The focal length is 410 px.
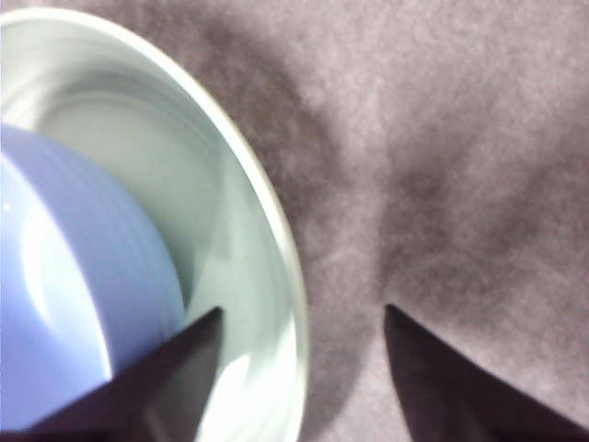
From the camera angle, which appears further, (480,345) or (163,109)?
(163,109)

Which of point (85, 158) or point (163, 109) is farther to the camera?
point (163, 109)

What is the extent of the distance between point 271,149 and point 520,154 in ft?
0.232

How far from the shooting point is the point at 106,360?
0.299ft

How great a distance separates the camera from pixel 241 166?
0.408ft

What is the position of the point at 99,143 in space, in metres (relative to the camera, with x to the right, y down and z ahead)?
(-0.076, -0.029, 0.156)

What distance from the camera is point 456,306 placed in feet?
0.394

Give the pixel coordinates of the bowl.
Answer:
[75, 277]

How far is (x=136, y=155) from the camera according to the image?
0.495 ft

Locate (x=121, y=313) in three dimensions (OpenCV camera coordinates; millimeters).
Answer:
(-42, 22, 98)

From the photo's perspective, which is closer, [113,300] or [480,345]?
[113,300]

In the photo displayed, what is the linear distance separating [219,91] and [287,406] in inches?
4.15

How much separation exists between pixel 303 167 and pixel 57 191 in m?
0.067

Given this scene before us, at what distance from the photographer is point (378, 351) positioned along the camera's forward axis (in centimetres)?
13.2

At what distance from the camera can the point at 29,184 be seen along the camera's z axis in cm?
9.1

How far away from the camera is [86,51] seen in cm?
13.9

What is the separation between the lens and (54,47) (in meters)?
0.143

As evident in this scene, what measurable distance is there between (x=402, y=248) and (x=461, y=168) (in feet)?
0.091
